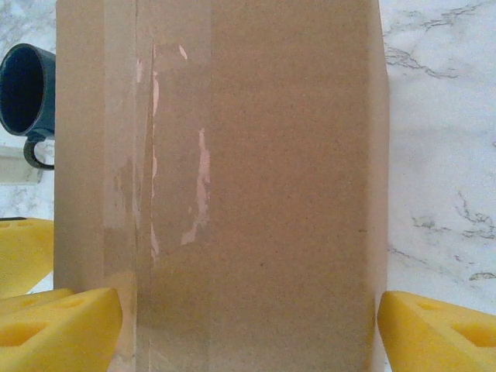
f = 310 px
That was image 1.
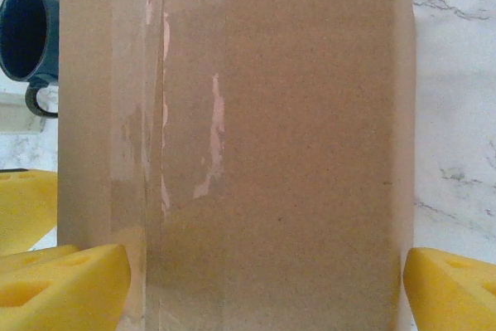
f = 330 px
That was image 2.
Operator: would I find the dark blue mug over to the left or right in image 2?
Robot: left
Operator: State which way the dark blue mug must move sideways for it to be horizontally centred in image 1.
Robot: right
